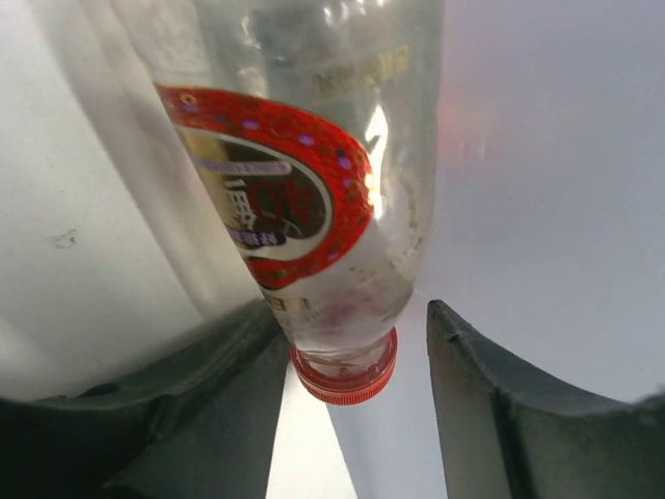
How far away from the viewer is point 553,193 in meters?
0.12

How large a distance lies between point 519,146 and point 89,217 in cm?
10.2

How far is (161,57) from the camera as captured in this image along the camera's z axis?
68mm

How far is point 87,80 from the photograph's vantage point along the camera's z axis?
7.6 centimetres

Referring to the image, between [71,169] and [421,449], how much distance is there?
0.26 metres

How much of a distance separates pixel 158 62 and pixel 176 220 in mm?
33

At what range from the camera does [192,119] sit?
68mm

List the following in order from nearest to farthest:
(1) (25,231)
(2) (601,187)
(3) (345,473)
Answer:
(1) (25,231)
(2) (601,187)
(3) (345,473)

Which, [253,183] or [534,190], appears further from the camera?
[534,190]

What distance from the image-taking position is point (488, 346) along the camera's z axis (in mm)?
96

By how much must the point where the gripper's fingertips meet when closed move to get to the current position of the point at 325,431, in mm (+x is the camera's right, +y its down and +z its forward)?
(-10, 70, 70)

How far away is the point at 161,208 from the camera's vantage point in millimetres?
90

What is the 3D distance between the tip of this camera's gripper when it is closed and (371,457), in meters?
0.19

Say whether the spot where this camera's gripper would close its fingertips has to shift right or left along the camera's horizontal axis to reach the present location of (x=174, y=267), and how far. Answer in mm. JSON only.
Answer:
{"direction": "left", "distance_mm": 40}

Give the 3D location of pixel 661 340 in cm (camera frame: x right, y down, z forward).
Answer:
(12.0, 3.3, 15.3)

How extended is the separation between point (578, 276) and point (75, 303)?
0.463 feet

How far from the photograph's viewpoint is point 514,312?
6.46 inches

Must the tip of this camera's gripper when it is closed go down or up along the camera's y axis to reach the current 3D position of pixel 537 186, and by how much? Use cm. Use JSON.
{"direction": "up", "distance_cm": 3.7}

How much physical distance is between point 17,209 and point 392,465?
0.28m

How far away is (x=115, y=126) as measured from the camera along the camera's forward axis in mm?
81

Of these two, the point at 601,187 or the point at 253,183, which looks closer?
the point at 253,183

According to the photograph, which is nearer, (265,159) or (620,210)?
(265,159)

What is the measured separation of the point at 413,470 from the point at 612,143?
0.835ft

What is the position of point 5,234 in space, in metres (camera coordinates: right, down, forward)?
(-0.046, -0.002, 0.066)

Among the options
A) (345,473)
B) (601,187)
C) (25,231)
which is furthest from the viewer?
(345,473)

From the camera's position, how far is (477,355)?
0.297 feet

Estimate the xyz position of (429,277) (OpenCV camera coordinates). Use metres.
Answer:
(0.037, 0.010, 0.166)
